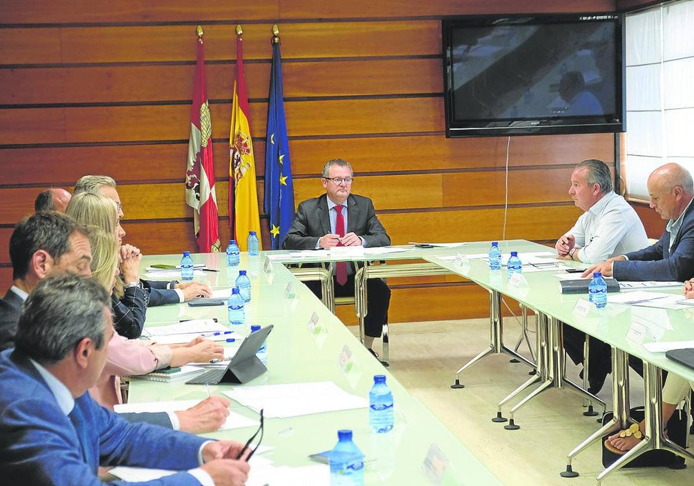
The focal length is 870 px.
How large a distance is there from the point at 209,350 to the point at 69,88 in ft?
15.5

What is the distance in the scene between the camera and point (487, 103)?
23.8ft

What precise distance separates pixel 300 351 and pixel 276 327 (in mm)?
482

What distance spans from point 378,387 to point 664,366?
42.9 inches

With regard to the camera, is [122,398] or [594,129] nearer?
[122,398]

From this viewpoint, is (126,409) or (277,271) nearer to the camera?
(126,409)

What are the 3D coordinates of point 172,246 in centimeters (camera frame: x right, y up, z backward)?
(-148, -3, -737)

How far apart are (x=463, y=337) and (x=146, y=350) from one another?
177 inches

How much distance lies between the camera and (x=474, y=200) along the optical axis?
25.0 ft

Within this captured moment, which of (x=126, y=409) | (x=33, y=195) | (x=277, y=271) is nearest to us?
(x=126, y=409)

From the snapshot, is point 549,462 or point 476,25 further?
point 476,25

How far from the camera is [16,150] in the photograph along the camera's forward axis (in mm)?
7113

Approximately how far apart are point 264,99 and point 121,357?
4772 millimetres

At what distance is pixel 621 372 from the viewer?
3834 millimetres

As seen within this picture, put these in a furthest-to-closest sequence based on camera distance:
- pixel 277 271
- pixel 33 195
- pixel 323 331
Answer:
pixel 33 195
pixel 277 271
pixel 323 331

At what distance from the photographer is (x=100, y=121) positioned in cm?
716

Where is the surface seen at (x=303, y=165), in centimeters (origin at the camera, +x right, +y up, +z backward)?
(-37, 66, -741)

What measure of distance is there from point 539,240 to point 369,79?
2076mm

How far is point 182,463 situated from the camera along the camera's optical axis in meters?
2.11

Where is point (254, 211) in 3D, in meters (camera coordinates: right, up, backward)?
(-0.77, 0.26, -7.28)

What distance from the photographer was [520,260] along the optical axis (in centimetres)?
508

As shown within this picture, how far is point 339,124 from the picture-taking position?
7.42m

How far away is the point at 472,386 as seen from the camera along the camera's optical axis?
554 cm
